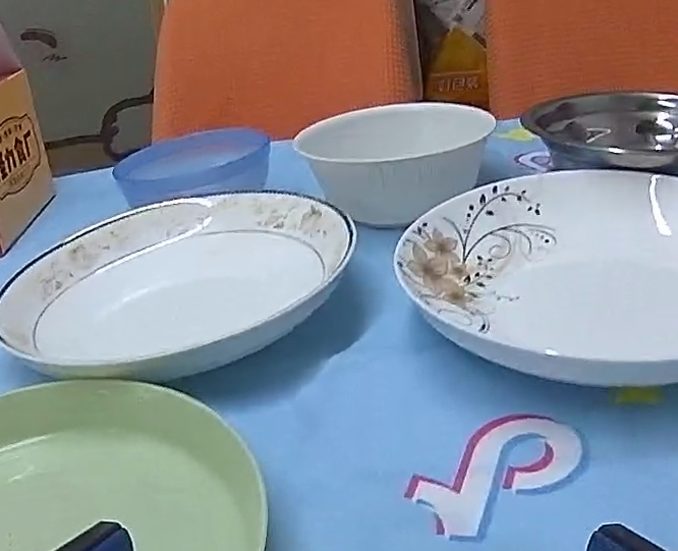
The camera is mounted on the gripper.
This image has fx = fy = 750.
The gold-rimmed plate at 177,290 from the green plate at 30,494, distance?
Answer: 154 mm.
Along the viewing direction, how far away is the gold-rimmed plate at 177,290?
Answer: 386 mm.
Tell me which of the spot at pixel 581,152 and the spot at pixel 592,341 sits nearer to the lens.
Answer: The spot at pixel 592,341.
